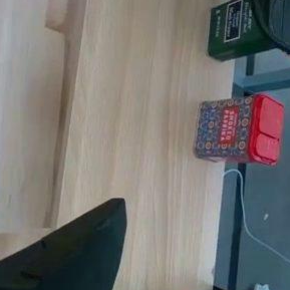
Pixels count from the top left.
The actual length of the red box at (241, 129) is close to 91 millimeters.
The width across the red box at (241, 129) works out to 63 millimeters.
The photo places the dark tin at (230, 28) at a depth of 350 millimeters.
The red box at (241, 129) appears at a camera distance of 318 millimeters.
